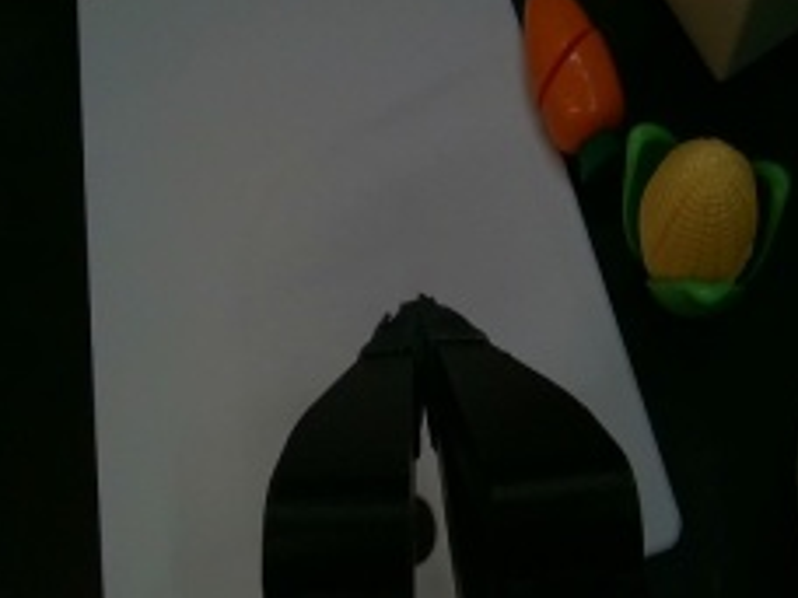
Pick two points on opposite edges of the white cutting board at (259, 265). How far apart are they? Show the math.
True size ≈ 27.6 cm
Edges: (93, 320), (562, 167)
Size in pixels = √((562 - 93)² + (320 - 167)²) = 493 px
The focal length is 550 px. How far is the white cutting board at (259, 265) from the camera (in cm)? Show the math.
Depth = focal length · true size / size in pixels = 550 · 27.6 / 493 = 30.8 cm
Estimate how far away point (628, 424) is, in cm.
23.4
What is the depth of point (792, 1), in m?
0.232
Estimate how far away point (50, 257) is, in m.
0.352
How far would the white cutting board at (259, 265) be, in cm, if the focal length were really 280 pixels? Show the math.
Depth = focal length · true size / size in pixels = 280 · 27.6 / 493 = 15.7 cm
